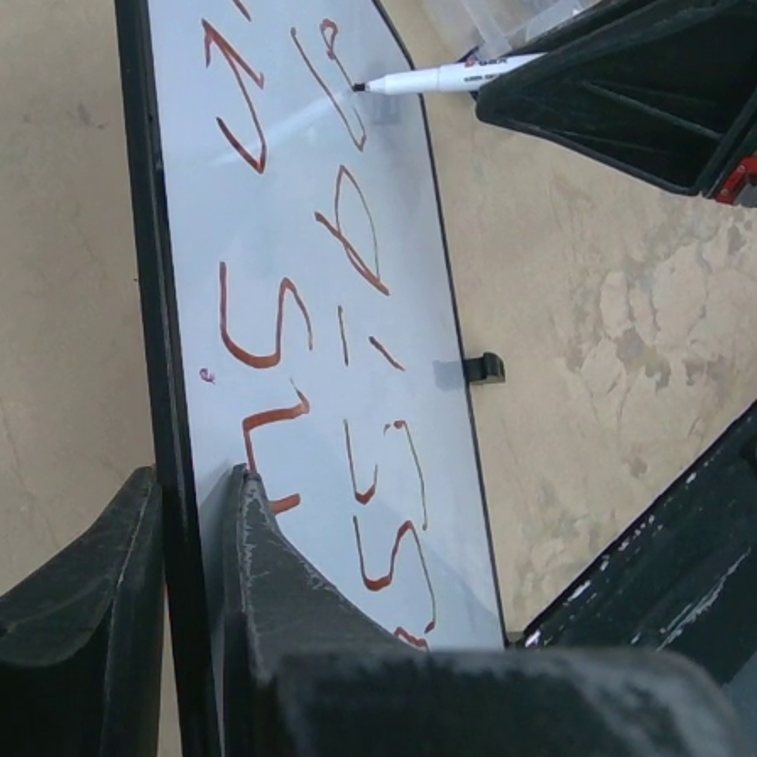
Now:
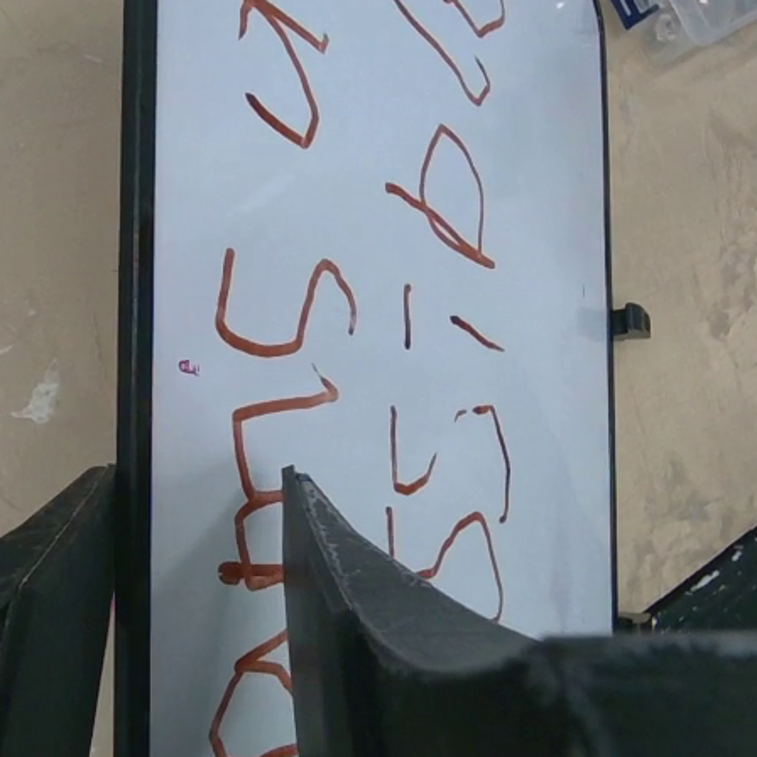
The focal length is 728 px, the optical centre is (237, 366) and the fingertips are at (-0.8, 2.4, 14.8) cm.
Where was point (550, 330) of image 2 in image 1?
[429, 355]
